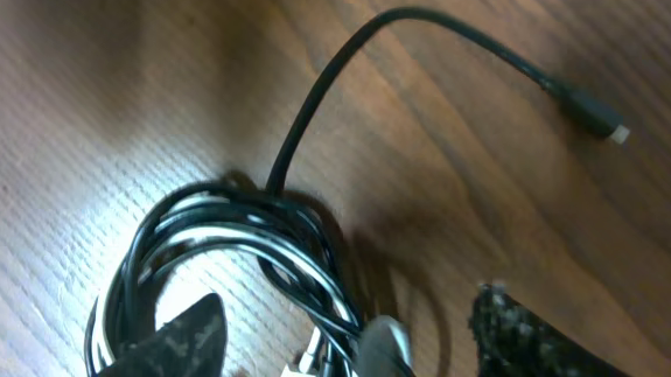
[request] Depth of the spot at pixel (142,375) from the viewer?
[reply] 6.3 cm.
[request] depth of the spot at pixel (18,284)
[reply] 16.5 cm.
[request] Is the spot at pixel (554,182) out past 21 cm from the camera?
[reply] Nope.
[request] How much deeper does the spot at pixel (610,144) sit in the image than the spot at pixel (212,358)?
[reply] 6.0 cm.
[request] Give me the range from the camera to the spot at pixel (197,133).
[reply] 15.7 cm.
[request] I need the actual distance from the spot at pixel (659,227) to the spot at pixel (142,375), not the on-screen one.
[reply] 18.4 cm.
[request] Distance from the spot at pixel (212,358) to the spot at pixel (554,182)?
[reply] 13.9 cm.
